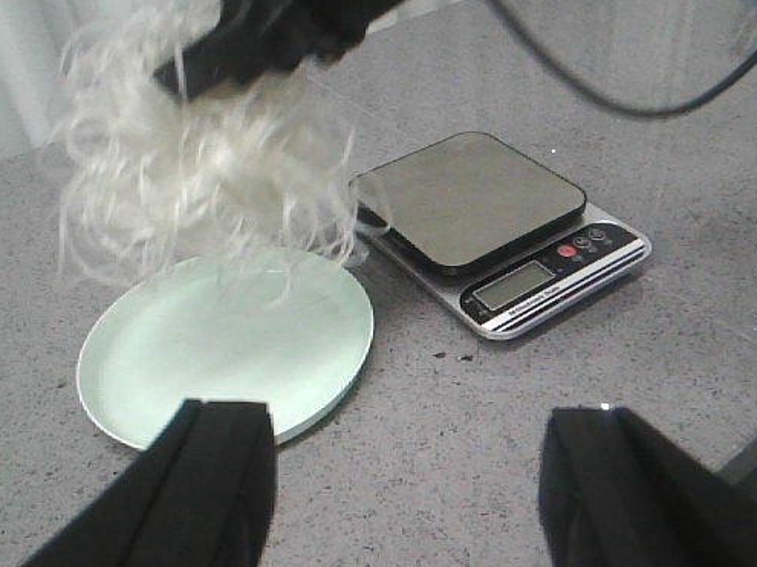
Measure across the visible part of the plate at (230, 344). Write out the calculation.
True size ≈ 18.3 cm
Opposite edges: (78, 354), (372, 341)
Size in the image = sqrt((372 - 78)^2 + (354 - 341)^2) = 294 px
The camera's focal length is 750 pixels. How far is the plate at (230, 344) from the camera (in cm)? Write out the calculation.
Depth = focal length * true size / size in the image = 750 * 18.3 / 294 = 46.7 cm
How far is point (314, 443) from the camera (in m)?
0.43
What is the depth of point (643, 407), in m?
0.43
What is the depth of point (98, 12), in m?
0.73
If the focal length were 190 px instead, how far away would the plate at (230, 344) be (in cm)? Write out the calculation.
Depth = focal length * true size / size in the image = 190 * 18.3 / 294 = 11.8 cm
